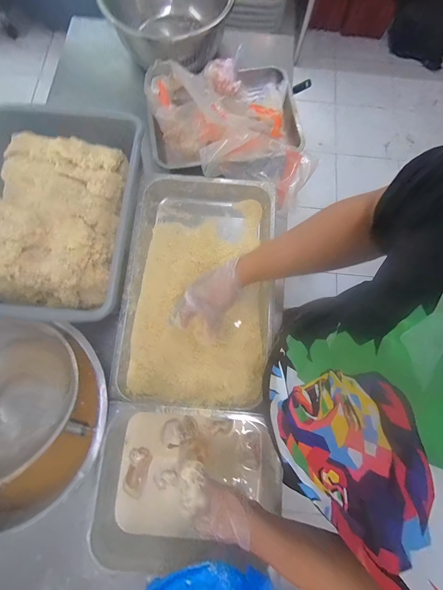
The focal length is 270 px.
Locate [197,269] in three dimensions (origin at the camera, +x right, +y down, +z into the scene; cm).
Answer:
(-5.8, -6.1, 64.1)

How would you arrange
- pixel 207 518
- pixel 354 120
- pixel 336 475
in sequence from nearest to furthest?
pixel 336 475, pixel 207 518, pixel 354 120

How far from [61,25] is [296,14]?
1.579 metres

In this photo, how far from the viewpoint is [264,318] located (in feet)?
1.926

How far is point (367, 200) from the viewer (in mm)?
381

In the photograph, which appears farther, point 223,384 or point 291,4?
point 291,4

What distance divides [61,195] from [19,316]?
239mm

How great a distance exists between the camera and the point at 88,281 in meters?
0.520

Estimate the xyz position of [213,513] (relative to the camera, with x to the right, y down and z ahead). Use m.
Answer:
(-0.012, 0.328, 0.403)

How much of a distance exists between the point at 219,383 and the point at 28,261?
0.428m

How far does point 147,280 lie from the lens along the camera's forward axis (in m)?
0.644

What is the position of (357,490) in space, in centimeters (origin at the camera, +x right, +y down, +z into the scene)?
(11.9, 17.1, 23.4)

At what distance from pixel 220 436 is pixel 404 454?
1.346 ft

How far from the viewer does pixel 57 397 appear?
0.525m

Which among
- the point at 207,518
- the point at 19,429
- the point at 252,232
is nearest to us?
the point at 207,518

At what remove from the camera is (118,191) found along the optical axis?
0.569 m

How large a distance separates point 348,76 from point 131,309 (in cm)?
228.1

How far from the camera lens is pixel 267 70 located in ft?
2.433

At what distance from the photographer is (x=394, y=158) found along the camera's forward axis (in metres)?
1.695

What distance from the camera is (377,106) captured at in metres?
1.752

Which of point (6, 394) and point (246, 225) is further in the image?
point (246, 225)

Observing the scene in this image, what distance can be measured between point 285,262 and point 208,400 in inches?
12.37

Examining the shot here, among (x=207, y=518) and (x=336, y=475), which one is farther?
(x=207, y=518)
